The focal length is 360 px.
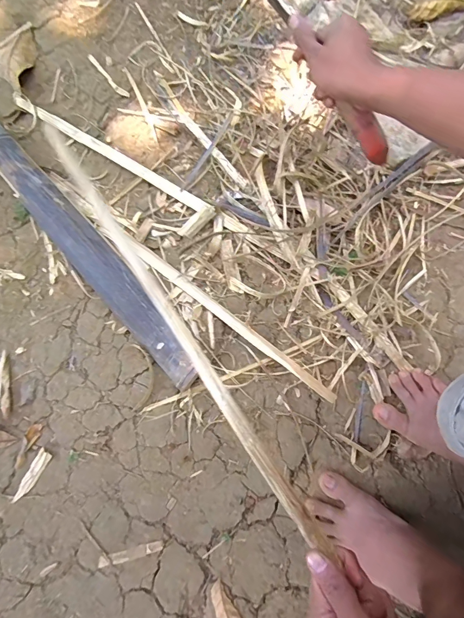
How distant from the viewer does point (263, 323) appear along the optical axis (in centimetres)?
57.0

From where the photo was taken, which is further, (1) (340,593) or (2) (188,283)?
(2) (188,283)

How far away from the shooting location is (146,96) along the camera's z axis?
0.68 metres

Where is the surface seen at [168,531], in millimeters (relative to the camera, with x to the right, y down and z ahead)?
(-91, 319, 520)

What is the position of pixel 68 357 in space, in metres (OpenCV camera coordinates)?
(-0.254, 0.075, 0.565)

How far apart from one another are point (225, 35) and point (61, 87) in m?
0.33

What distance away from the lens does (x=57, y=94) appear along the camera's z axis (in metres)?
0.69

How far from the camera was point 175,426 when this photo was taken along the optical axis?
1.760 ft

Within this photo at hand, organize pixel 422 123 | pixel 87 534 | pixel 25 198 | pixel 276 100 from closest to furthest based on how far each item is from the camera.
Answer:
pixel 422 123 → pixel 87 534 → pixel 25 198 → pixel 276 100

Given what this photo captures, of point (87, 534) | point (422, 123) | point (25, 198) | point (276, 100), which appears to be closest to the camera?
point (422, 123)

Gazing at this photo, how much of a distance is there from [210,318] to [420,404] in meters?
0.34

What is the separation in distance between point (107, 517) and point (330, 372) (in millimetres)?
385

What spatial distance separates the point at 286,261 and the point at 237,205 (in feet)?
0.40

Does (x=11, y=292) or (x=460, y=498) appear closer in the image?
(x=460, y=498)

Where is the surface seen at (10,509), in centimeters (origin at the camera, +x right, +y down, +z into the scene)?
(-31.8, 28.8, 52.3)

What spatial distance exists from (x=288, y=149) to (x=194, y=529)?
2.033ft

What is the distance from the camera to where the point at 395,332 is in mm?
581

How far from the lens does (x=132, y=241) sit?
0.59 metres

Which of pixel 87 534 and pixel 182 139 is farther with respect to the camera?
pixel 182 139

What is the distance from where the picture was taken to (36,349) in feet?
1.87

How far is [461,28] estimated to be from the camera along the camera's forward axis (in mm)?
670

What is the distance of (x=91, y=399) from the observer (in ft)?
1.80

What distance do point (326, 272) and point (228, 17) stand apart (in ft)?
1.84
